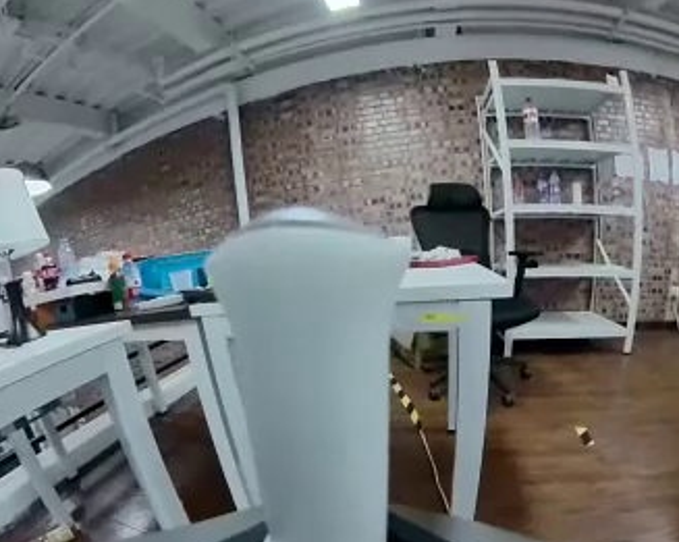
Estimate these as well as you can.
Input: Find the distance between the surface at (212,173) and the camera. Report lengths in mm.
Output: 3160 millimetres
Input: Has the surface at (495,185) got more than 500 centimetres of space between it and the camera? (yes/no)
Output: No
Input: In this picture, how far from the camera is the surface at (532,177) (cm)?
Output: 244.0 centimetres
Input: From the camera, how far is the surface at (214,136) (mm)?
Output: 3122 millimetres
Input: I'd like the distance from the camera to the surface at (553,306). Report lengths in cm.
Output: 245.5 centimetres
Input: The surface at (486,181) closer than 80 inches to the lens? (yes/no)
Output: No
